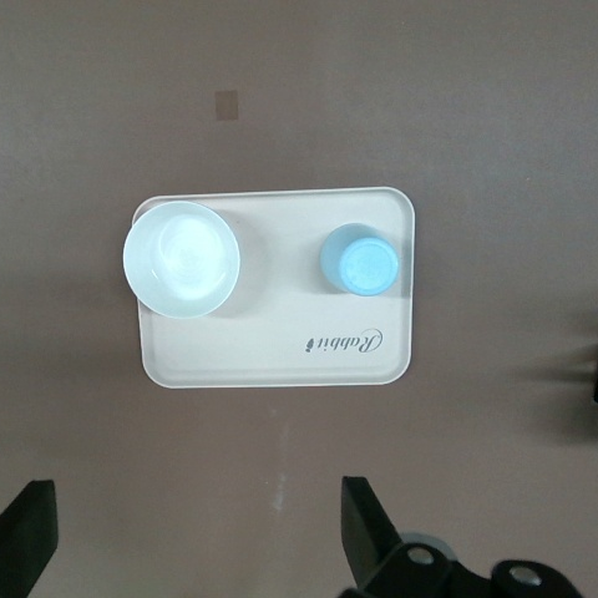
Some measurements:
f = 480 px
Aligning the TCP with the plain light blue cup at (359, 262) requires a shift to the right.
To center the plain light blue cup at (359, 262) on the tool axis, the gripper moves 12 centimetres right and 8 centimetres up.
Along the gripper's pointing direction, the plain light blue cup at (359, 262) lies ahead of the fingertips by 28 centimetres.
